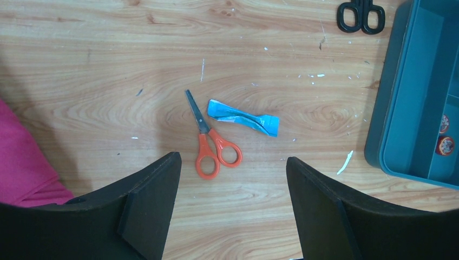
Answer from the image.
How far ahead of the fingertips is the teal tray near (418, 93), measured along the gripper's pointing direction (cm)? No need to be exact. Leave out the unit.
15
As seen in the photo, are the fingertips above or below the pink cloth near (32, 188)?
Above
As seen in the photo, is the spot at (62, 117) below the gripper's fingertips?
Nope
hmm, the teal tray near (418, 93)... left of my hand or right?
right
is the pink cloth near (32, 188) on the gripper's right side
Nope
